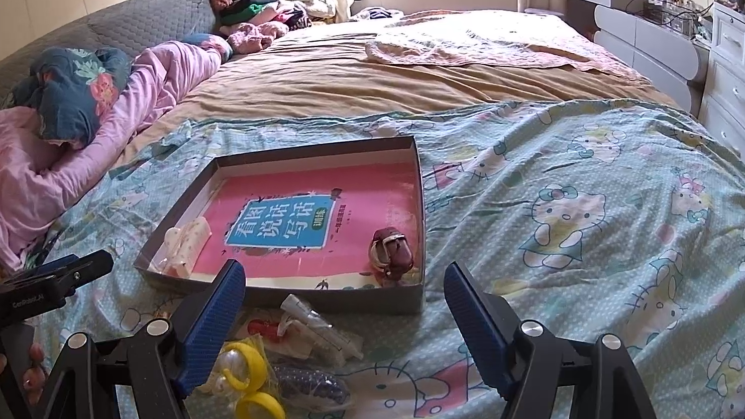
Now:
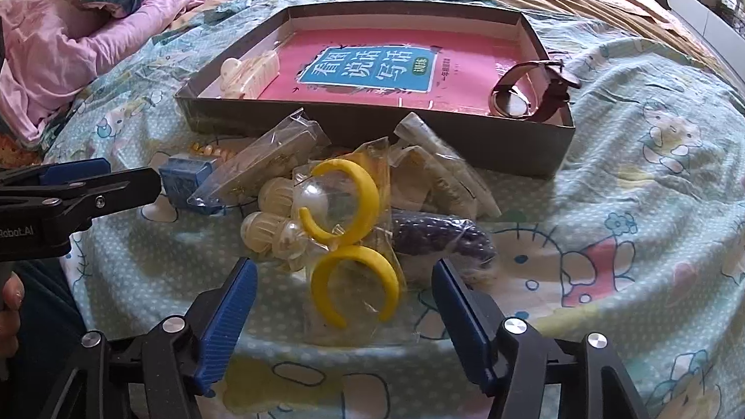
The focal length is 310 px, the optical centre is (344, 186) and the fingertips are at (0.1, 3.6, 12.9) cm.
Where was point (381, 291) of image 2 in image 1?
out of view
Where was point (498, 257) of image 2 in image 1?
[352, 394]
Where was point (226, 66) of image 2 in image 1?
[168, 236]
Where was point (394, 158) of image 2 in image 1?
[281, 328]
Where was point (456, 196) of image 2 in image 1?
[328, 349]
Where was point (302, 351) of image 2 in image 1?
out of view
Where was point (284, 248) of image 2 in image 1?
[220, 391]
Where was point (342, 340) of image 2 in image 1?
out of view
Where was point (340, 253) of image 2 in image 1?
[247, 399]
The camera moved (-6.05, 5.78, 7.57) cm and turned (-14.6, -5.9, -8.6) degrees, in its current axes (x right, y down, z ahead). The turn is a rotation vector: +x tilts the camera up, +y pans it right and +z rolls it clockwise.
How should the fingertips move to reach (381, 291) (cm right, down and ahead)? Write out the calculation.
Same point in image 1: out of view, so can't triangulate
Estimated depth ≈ 11.9 cm
Right of the camera ≈ 1.5 cm
Down from the camera ≈ 4.2 cm
Offset = (right, down, depth) - fingertips = (1.5, 4.2, 11.9) - (0.1, 3.6, 12.9) = (1.4, 0.6, -1.0) cm
Between the fingers? yes
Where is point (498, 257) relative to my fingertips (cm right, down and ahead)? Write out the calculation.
Same point in image 1: (352, 394)
Lens distortion: too large to triangulate
Estimated depth ≈ 13.7 cm
Right of the camera ≈ 7.6 cm
Down from the camera ≈ 3.6 cm
Offset = (right, down, depth) - fingertips = (7.6, 3.6, 13.7) - (0.1, 3.6, 12.9) = (7.5, 0.0, 0.8) cm
Between the fingers? no
